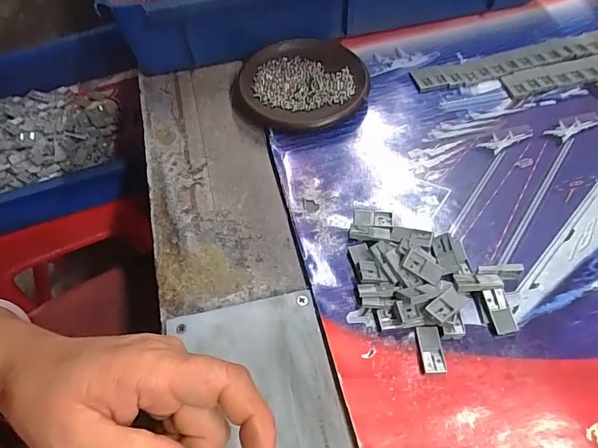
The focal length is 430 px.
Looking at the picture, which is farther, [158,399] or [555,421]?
[555,421]

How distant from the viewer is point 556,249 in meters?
0.29

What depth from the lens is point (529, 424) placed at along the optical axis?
23.8 cm

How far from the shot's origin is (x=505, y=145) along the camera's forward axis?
1.131ft

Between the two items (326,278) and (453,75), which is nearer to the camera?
(326,278)

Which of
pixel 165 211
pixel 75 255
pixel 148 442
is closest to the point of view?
pixel 148 442

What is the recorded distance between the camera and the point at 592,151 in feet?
1.10

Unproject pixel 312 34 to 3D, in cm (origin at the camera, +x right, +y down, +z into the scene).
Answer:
(1.2, -17.9, 40.5)

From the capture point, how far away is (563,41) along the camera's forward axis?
1.305 ft

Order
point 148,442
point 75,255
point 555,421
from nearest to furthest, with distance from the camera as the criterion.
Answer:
1. point 148,442
2. point 555,421
3. point 75,255

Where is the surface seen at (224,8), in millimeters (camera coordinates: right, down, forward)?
(-63, -182, 360)

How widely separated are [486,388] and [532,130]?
0.21 m

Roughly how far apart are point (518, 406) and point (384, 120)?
0.765 feet

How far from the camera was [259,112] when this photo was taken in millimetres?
357

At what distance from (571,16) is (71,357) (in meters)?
0.51

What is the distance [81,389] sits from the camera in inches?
7.21

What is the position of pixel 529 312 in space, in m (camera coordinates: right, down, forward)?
(0.143, 0.055, 0.271)

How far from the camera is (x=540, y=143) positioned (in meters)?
0.34

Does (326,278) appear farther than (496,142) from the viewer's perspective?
No

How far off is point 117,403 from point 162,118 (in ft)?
0.88

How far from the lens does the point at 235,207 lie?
325mm

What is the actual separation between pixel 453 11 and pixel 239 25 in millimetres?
211

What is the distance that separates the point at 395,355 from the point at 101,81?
63.6 cm
